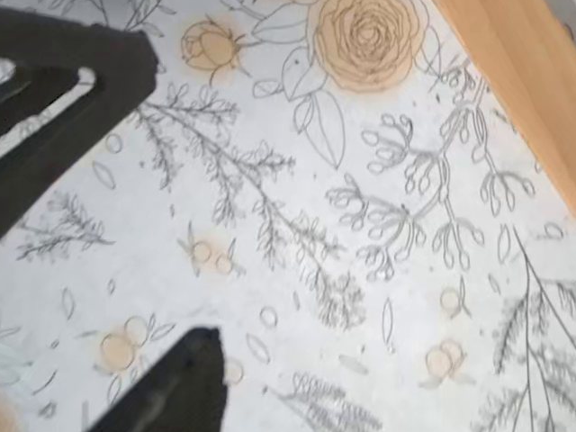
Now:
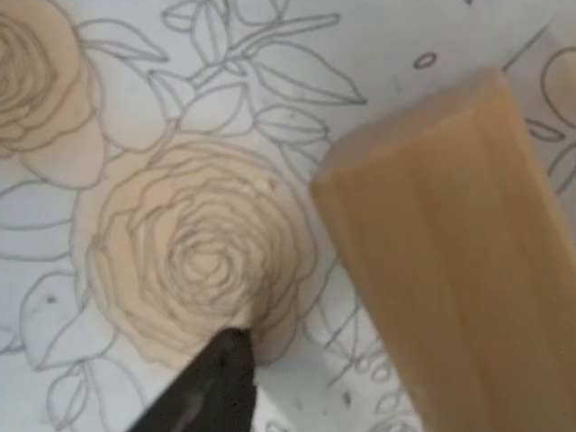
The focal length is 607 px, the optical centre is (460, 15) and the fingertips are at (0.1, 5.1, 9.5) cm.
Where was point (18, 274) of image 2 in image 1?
[281, 50]
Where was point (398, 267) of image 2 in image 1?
out of view
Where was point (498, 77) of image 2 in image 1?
out of view
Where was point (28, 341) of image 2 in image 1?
[285, 85]
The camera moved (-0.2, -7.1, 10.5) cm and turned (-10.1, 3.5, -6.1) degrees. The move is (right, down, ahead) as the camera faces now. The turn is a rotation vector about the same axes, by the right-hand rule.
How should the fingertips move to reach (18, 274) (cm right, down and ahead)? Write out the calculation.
In image 1: (281, 50)
Lens distortion: small
Corrected for the turn = (281, 50) rotated by (10.1, -3.5, 6.1) degrees = (241, -79)
Disparity in y = -79 - 274 = -353 px
Pixels from centre = -79 - 15 = -94 px
Depth = (focal length * move down - pixels from centre * move ahead) / disparity = (607 * (-7.1) - (-94) * 10.5) / (-353) = (-4309.7 - (-987)) / (-353) = -3322.7 / (-353) = 9.4 cm
Right of the camera ≈ -6.9 cm
Down from the camera ≈ 3.7 cm
Offset = (right, down, depth) - fingertips = (-6.9, 3.7, 9.4) - (0.1, 5.1, 9.5) = (-7.0, -1.4, -0.1) cm
Would the fingertips close on that exact spot? no
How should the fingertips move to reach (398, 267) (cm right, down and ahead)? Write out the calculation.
In image 1: out of view, so can't triangulate
Depth by eye ≈ 8.0 cm
Right of the camera ≈ -0.8 cm
Down from the camera ≈ 3.1 cm
Offset = (right, down, depth) - fingertips = (-0.8, 3.1, 8.0) - (0.1, 5.1, 9.5) = (-0.9, -2.0, -1.5) cm
Would the fingertips close on that exact spot? no
